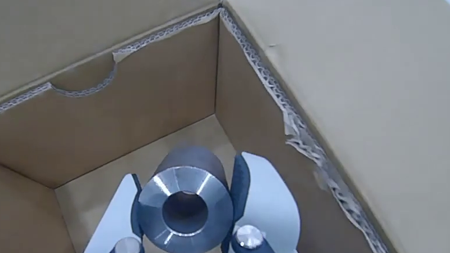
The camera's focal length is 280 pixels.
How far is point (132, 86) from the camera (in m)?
0.239
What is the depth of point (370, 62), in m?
0.178
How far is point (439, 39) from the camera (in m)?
0.174
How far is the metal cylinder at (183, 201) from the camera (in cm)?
10.7
